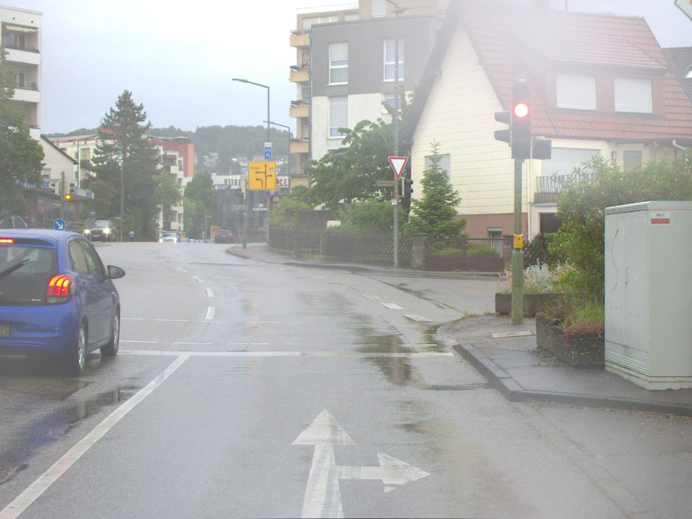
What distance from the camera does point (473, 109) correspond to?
169 ft

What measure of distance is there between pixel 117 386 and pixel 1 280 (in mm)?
1555

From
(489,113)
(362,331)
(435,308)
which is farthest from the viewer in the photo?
(489,113)

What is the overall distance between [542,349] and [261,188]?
202 ft

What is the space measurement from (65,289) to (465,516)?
24.6 feet

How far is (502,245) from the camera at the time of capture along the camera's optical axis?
47.6 m

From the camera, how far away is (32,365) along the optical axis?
14.2 meters

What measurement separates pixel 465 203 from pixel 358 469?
38.8 m

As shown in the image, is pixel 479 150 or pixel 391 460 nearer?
pixel 391 460

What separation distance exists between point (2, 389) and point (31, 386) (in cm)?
27

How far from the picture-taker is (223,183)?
77440 mm

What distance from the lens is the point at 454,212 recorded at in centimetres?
4743

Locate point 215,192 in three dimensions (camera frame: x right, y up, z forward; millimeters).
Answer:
(-6842, 3466, 77514)

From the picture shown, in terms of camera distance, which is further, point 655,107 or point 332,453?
point 655,107

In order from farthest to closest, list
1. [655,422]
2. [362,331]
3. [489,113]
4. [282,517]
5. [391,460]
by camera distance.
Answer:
[489,113] → [362,331] → [655,422] → [391,460] → [282,517]

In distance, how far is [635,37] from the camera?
174 ft

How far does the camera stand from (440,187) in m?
47.6

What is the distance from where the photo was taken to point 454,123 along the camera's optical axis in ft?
172

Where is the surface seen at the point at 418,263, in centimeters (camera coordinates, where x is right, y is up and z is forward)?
(230, -13, 4690)

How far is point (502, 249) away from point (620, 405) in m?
35.6

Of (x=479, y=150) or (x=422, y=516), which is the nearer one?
(x=422, y=516)

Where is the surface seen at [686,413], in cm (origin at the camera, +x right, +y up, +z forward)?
(258, -116, 1124)

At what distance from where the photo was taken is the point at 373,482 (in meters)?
8.77
